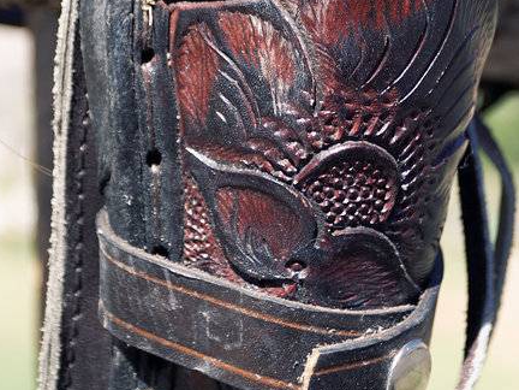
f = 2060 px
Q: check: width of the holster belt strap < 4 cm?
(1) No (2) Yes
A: (2) Yes
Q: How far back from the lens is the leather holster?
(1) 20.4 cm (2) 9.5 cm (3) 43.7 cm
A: (3) 43.7 cm
